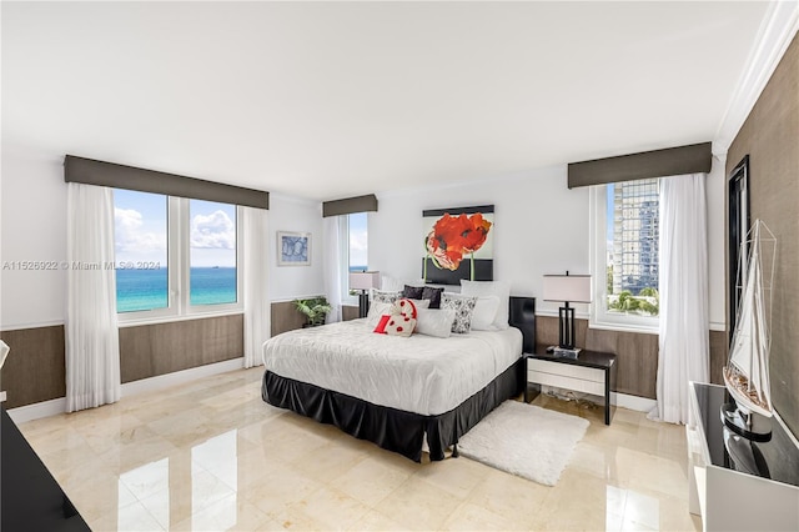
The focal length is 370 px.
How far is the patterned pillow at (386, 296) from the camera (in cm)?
458.4
